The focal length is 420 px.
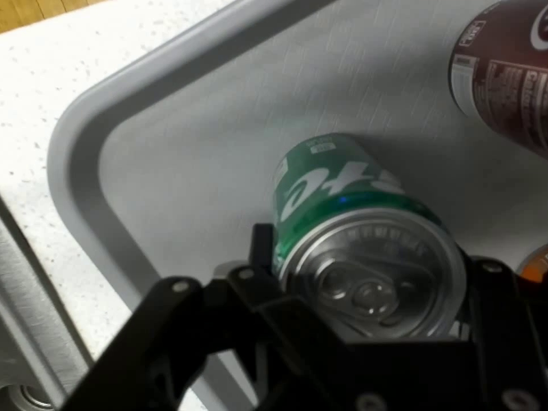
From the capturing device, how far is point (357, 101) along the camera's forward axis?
8.03 inches

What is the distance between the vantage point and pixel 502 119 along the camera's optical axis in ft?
0.50

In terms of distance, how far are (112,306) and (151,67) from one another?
0.15 m

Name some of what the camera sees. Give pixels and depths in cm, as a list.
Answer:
- green can [337, 182]: 14.3 cm

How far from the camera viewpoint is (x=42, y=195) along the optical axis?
0.23 m

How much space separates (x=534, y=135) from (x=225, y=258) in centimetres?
16.3

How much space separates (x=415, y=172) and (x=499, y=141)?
4.2cm

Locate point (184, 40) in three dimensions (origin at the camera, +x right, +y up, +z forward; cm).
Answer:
(-3.9, 7.2, 18.1)

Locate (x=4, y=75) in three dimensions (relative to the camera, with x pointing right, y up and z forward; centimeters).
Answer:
(-13.6, 6.6, 20.7)

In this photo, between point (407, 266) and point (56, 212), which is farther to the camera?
point (56, 212)

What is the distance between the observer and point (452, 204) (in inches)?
8.78

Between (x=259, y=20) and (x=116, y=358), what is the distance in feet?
0.48

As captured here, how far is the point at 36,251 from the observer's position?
0.813 feet

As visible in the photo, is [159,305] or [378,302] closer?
[159,305]

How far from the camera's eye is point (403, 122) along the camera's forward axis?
20.7 cm

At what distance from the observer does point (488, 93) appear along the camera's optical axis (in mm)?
158

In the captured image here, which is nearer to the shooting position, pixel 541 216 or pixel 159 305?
pixel 159 305

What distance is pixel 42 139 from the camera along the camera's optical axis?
0.722 feet
